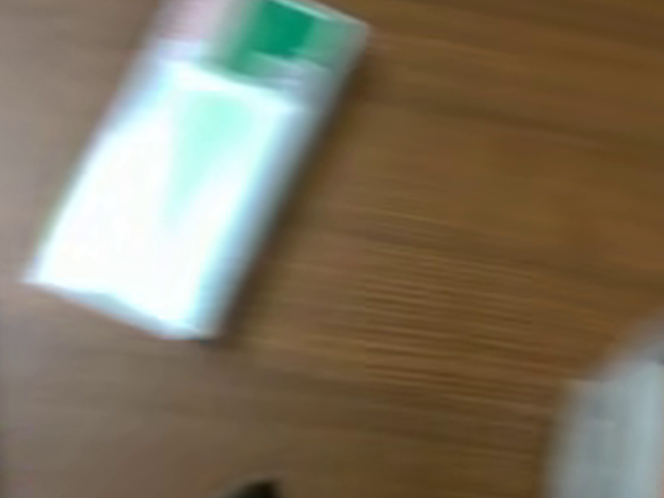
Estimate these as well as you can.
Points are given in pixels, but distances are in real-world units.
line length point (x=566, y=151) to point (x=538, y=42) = 1.8 in.
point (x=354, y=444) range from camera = 11.8 in.
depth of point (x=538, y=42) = 12.7 in.
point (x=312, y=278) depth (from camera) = 12.2 in.
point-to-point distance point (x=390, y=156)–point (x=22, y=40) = 5.3 in.
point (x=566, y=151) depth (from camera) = 12.4 in.
